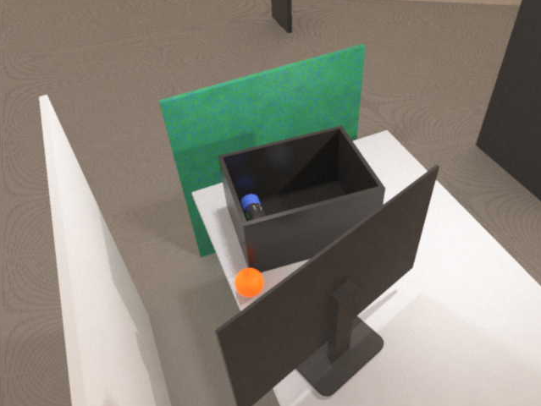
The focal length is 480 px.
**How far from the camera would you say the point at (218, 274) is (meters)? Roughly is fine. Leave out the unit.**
2.2

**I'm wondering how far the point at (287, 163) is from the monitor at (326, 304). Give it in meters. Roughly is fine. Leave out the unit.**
0.6

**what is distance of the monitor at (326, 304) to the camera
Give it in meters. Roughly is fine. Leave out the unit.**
1.0

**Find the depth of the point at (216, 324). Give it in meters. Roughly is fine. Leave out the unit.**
2.0

